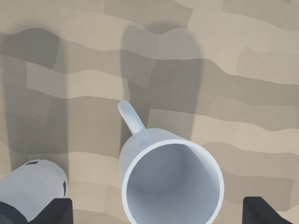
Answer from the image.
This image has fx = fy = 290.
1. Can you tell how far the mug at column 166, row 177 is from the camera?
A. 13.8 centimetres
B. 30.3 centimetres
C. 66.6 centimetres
B
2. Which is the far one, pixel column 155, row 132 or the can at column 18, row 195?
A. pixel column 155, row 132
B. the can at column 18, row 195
A
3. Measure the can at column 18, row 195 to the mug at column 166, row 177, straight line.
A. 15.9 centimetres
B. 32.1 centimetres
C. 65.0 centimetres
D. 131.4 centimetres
A
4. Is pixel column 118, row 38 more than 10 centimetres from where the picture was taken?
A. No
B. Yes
B
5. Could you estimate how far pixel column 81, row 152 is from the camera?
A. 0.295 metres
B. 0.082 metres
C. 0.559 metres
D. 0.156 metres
A
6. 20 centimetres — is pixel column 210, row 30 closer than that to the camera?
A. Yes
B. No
B
